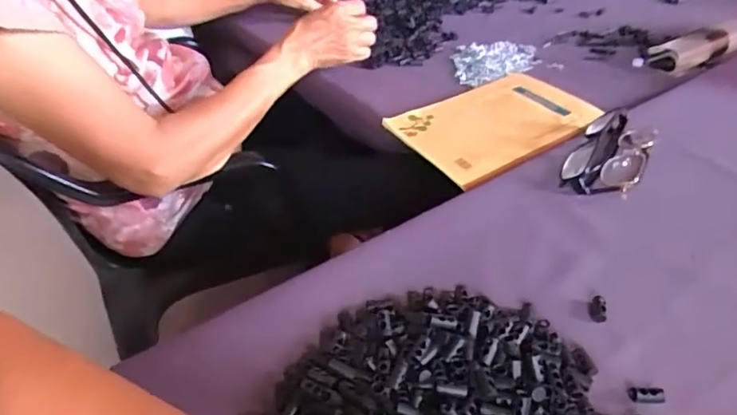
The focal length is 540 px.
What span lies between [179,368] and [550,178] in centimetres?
35.7

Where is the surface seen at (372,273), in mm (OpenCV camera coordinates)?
(3, 51, 417)

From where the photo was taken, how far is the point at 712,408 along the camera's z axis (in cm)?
32.5

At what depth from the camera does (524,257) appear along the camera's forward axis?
421 millimetres

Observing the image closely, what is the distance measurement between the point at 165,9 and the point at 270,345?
753mm

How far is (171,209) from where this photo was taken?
0.705 m

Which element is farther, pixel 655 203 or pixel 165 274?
pixel 165 274

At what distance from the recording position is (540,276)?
408mm

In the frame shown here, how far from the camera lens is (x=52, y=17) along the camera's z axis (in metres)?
0.516

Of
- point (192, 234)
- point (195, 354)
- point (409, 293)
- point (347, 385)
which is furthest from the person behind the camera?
point (192, 234)

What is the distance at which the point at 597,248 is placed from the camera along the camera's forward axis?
42.3 cm

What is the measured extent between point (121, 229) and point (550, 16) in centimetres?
74.2

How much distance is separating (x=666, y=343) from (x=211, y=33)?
0.848 m

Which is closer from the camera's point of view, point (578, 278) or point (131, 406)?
point (131, 406)

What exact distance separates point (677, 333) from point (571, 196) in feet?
0.504

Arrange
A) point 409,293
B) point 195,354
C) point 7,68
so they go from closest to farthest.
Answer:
point 195,354 < point 409,293 < point 7,68

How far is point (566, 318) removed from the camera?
0.383 meters

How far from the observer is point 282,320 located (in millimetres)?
383

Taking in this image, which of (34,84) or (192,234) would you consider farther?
(192,234)

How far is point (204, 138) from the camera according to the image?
0.565 m

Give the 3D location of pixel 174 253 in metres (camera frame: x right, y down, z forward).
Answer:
(-0.270, 0.064, 0.748)

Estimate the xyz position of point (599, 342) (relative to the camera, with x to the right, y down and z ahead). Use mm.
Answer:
(157, 92, 365)

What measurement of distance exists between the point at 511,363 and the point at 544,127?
33.7cm
